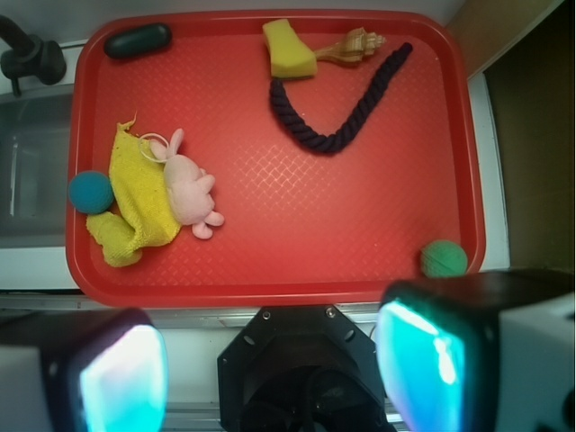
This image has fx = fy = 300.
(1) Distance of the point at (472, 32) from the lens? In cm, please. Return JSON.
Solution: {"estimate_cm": 27.6}
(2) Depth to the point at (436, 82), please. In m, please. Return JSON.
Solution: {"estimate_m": 0.306}
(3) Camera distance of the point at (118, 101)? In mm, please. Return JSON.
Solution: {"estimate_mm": 298}
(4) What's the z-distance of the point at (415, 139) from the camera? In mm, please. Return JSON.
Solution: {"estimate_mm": 300}
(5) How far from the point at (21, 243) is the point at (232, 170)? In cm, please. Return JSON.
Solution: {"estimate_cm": 23.5}
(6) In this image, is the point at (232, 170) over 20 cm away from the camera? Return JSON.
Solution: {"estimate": true}
